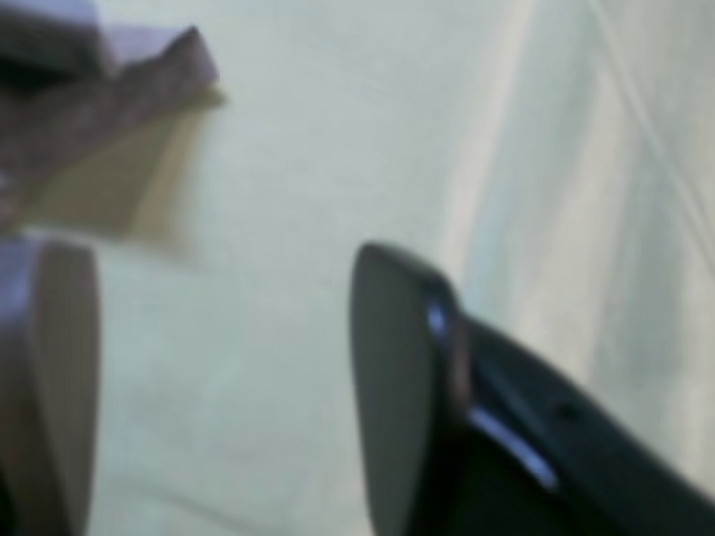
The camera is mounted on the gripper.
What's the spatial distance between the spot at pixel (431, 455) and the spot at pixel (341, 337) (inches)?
6 inches
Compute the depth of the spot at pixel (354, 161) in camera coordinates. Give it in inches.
10 inches
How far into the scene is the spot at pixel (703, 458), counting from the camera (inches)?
10 inches
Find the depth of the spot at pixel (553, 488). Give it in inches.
3 inches
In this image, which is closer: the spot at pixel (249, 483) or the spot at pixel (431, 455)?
the spot at pixel (431, 455)
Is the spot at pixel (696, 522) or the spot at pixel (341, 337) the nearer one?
the spot at pixel (696, 522)
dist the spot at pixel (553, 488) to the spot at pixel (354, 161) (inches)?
7 inches
